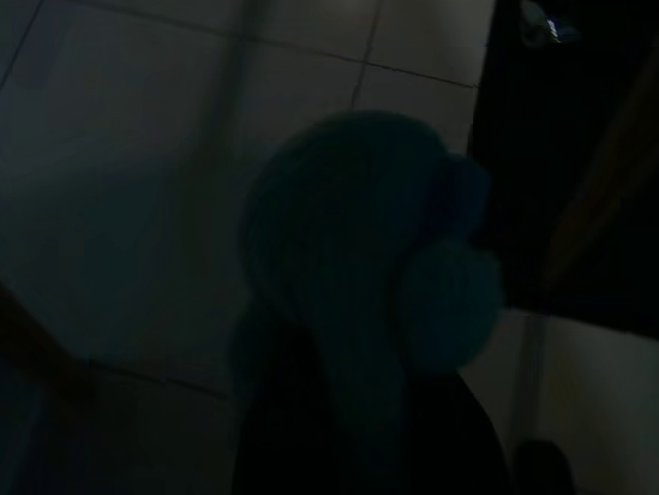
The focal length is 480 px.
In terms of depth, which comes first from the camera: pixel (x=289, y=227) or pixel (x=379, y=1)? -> Pixel (x=289, y=227).
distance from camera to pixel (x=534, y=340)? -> 683 millimetres.
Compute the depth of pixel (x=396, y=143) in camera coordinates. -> 88 millimetres.
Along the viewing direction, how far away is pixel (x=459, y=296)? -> 73 millimetres.
